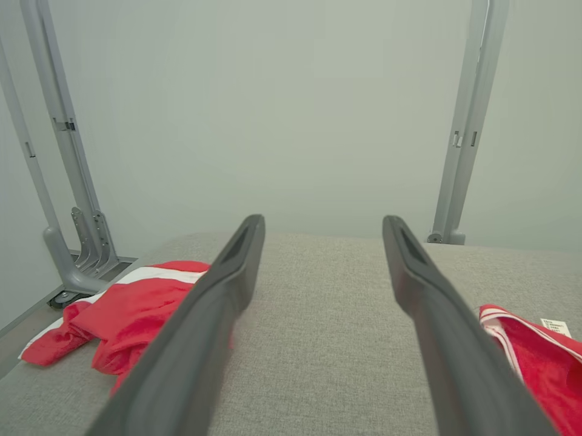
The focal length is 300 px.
<question>From this vantage point, how far off is the spot at pixel column 46, row 317? No need to be exact. Reply in plain English.</question>
<answer>The spot at pixel column 46, row 317 lies at roughly 0.81m from the camera.</answer>
<question>Which lies at a shorter distance from the camera: the spot at pixel column 91, row 259 or the spot at pixel column 280, row 235? Reply in plain English.</question>
<answer>Between the spot at pixel column 91, row 259 and the spot at pixel column 280, row 235, the one closer to the camera is the spot at pixel column 280, row 235.</answer>
<question>Of the two, the spot at pixel column 70, row 183 and the spot at pixel column 379, row 50, which is closest to the camera? Reply in plain English.</question>
<answer>Comparing the spot at pixel column 70, row 183 and the spot at pixel column 379, row 50, the smaller distance from the camera belongs to the spot at pixel column 379, row 50.</answer>
